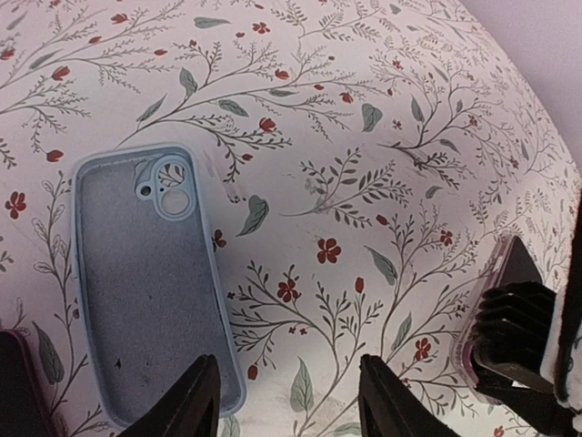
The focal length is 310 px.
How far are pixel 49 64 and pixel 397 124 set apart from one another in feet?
0.954

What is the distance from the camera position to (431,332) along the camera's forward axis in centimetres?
18.9

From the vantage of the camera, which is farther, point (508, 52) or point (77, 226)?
point (508, 52)

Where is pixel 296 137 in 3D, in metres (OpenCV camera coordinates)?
(0.006, -0.053, 0.209)

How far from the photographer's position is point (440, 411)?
0.171 m

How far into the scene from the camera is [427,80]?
0.945 feet

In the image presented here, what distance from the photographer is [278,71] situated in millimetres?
226

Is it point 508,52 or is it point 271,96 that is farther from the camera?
point 508,52

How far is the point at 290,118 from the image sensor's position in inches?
8.38

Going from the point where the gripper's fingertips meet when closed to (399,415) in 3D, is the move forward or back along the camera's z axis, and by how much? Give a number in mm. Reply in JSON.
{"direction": "back", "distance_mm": 35}

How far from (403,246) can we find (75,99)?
251 mm

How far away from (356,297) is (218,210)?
3.83 inches

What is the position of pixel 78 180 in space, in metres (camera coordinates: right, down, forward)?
(-0.122, -0.019, 0.151)

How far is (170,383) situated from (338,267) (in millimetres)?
117

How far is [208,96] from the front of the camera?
0.200m

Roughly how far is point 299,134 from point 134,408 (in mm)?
197

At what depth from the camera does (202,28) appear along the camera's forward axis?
0.221m

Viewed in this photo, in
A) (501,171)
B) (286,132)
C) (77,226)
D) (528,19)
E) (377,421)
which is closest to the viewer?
(377,421)

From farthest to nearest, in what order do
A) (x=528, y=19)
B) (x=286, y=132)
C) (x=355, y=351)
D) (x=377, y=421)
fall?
(x=528, y=19)
(x=286, y=132)
(x=355, y=351)
(x=377, y=421)

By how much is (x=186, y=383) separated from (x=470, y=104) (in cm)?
37.5

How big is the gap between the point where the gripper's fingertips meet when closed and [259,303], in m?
0.073

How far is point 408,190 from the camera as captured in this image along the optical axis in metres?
0.223

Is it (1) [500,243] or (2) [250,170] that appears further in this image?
(1) [500,243]

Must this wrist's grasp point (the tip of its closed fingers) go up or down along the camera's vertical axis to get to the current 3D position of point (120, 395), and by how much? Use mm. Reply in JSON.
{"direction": "down", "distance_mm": 40}

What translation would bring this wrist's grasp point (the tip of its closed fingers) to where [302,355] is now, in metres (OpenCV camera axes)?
(0.007, 0.027, 0.067)

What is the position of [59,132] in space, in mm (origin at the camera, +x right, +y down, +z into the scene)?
(-149, -53, 159)

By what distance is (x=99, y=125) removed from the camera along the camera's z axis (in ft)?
0.555
